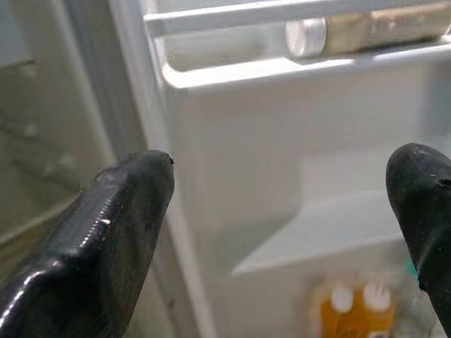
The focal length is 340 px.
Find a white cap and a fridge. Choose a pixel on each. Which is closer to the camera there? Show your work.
White cap: at (307, 34), depth: about 24.2 cm
Fridge: at (155, 49), depth: about 21.6 cm
Depths: 21.6 < 24.2
Closer to the camera: fridge
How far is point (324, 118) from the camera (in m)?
0.337
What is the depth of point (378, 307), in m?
0.478
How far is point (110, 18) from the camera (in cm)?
25.8
